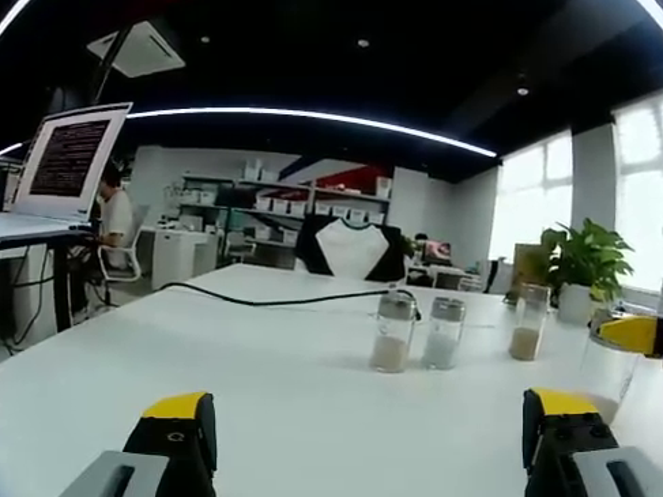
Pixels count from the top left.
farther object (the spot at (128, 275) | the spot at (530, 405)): the spot at (128, 275)
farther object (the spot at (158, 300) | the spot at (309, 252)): the spot at (309, 252)
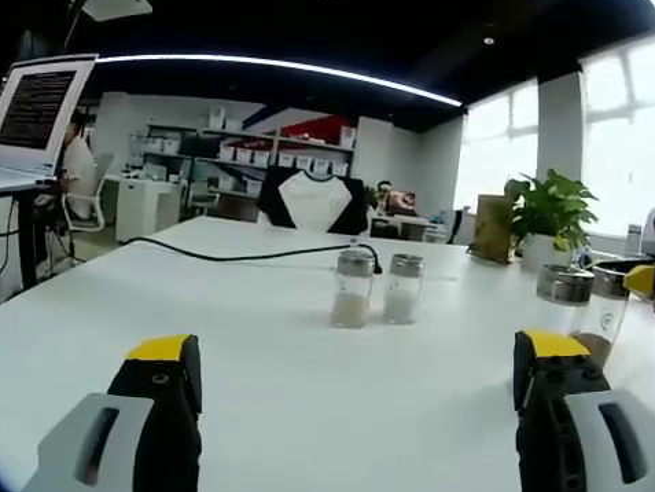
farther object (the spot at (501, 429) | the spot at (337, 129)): the spot at (337, 129)
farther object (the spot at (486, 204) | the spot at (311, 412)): the spot at (486, 204)
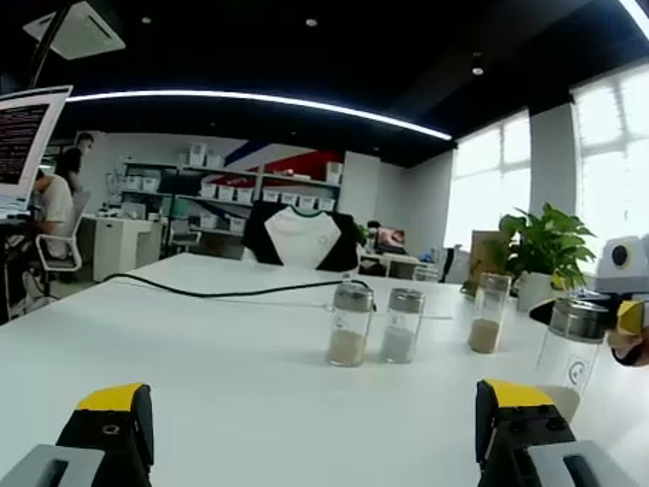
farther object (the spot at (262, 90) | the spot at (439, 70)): the spot at (262, 90)
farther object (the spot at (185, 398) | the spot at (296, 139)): the spot at (296, 139)
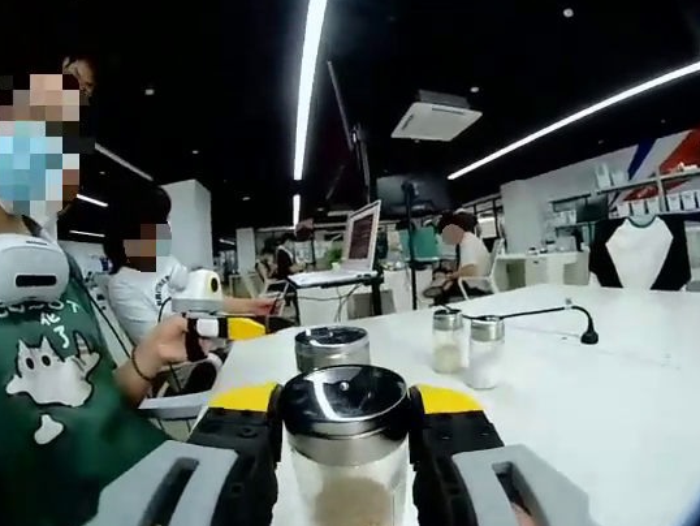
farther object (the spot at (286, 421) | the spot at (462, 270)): the spot at (462, 270)
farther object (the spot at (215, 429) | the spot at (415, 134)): the spot at (415, 134)
